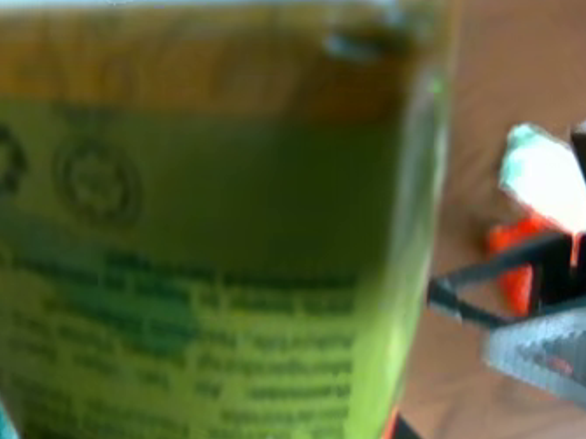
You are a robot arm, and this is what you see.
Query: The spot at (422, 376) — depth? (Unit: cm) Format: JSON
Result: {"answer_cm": 56.8}
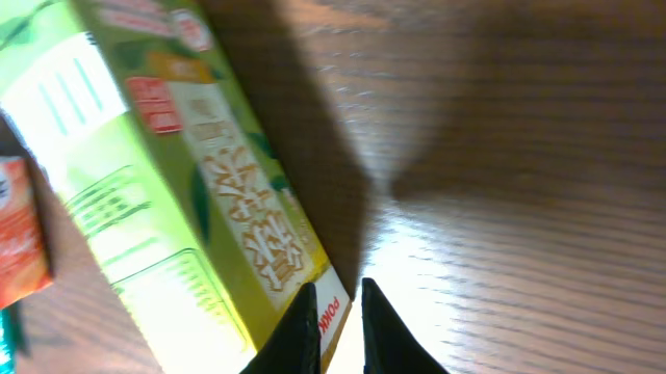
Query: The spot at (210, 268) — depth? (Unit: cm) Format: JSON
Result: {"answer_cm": 8.0}
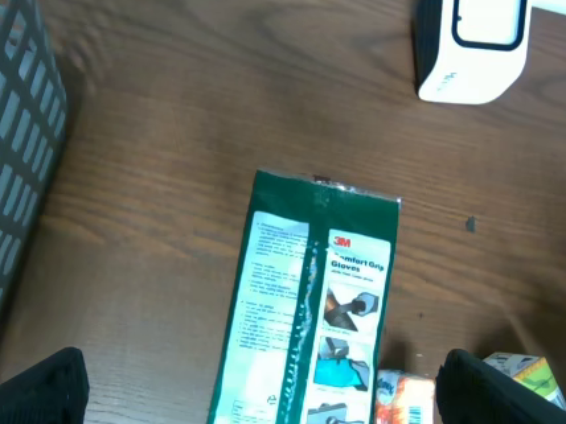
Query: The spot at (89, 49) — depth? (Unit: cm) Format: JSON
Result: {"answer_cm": 39.5}
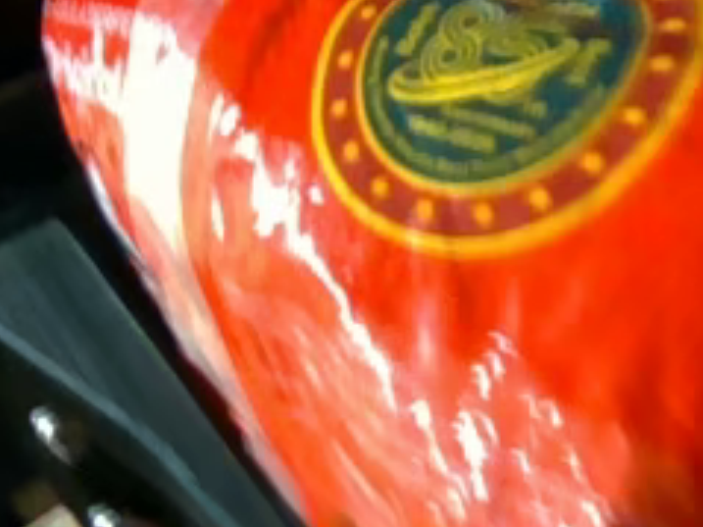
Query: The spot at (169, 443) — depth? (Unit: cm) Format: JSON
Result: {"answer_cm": 12.0}
